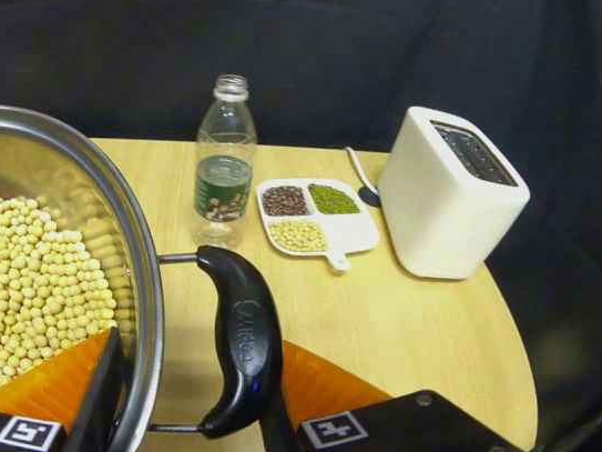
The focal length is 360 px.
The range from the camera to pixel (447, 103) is 0.731 meters.
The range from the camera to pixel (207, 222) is 0.375 meters.
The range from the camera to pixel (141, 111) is 0.588 meters.
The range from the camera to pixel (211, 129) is 0.304 meters.
